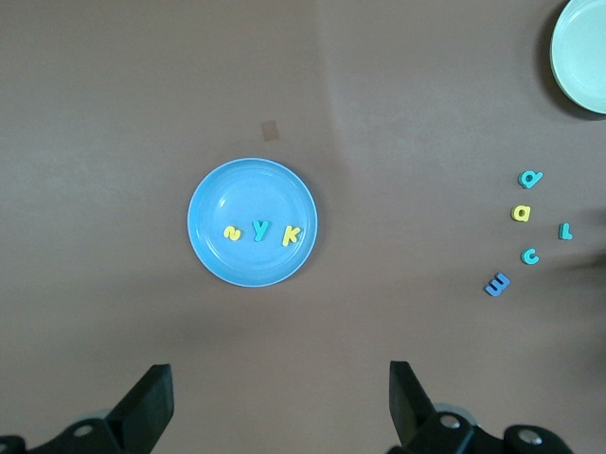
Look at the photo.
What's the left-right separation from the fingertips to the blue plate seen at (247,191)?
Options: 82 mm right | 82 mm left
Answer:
82 mm left
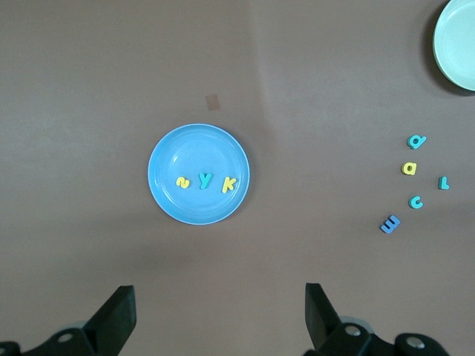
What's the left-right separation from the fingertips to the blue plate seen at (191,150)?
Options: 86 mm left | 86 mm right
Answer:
86 mm left
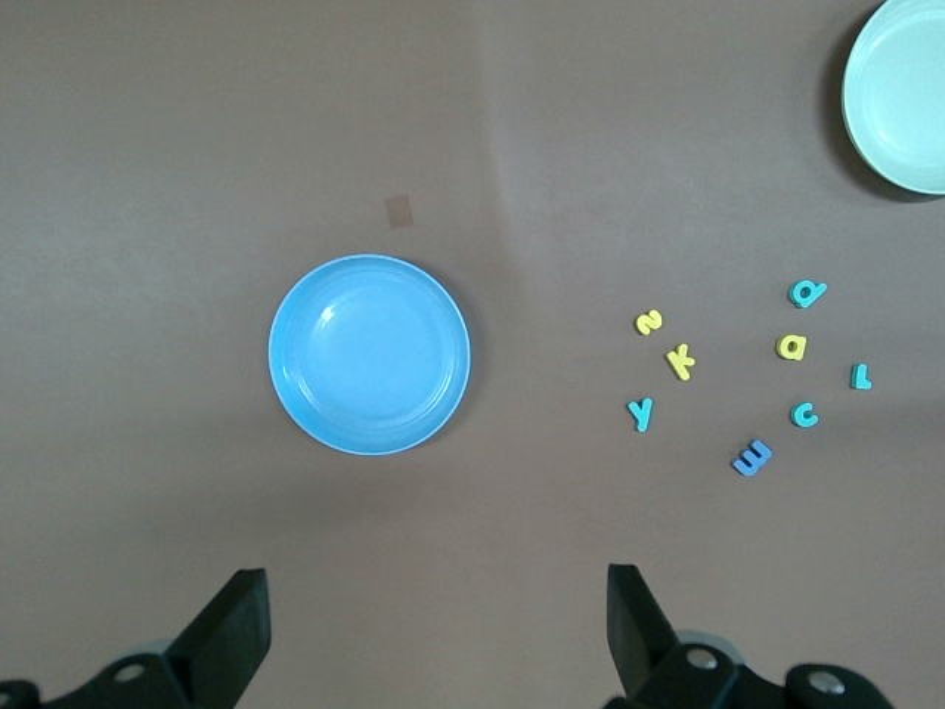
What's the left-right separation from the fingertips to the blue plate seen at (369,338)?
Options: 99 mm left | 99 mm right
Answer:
99 mm left
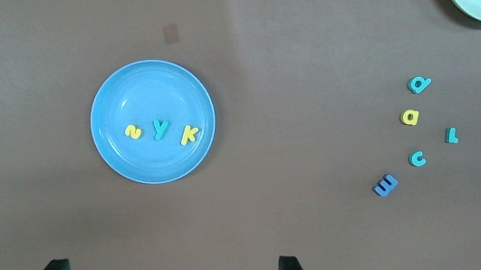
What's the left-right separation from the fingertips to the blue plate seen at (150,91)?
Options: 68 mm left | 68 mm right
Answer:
68 mm left
